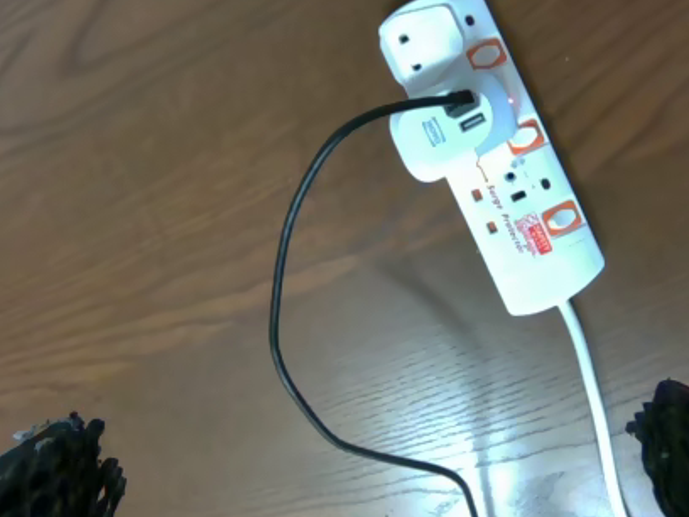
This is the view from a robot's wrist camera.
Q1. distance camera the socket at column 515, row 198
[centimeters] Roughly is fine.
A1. About 33 cm.

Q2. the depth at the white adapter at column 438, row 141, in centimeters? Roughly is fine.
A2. Looks like 31 cm.

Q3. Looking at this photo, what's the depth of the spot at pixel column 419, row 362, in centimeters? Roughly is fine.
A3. 39 cm, roughly.

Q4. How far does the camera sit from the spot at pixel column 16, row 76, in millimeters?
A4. I'd estimate 459 mm.

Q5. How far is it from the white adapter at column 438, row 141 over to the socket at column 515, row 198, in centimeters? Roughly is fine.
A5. About 6 cm, straight-line.

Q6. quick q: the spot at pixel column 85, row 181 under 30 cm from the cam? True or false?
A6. False.

